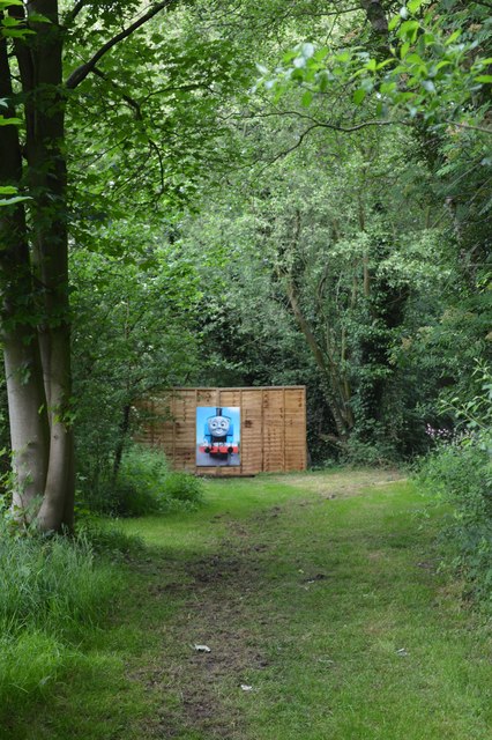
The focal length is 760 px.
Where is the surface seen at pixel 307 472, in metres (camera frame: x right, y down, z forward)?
(1.52, 2.51, 18.67)

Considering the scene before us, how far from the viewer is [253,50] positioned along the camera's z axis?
1004cm

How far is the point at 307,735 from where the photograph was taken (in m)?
3.62

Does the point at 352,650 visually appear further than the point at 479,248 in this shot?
No

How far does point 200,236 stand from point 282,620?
40.6 feet

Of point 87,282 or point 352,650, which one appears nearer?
point 352,650

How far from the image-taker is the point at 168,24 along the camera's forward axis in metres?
11.1

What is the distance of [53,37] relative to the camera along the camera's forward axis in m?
6.23

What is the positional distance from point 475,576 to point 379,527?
367 cm

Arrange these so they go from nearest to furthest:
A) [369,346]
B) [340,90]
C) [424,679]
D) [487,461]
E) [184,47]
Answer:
1. [424,679]
2. [487,461]
3. [184,47]
4. [340,90]
5. [369,346]

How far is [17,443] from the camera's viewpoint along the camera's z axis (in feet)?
22.1

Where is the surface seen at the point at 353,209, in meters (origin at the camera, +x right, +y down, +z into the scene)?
(2.37, -3.51, 16.70)

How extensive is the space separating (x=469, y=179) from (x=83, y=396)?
4.65 metres

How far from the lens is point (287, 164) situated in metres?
12.1

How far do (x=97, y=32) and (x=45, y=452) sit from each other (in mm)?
4021

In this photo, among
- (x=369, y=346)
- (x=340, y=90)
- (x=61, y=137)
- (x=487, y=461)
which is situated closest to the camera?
(x=487, y=461)

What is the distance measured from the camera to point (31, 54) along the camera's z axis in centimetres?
665

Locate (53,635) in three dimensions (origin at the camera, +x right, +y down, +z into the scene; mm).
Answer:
(-1143, 1575, 4520)

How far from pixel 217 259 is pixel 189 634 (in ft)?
21.8

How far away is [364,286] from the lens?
18.2 meters

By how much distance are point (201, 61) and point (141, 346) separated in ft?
12.1

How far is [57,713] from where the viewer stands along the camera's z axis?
375cm

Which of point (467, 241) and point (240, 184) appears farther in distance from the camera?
point (240, 184)
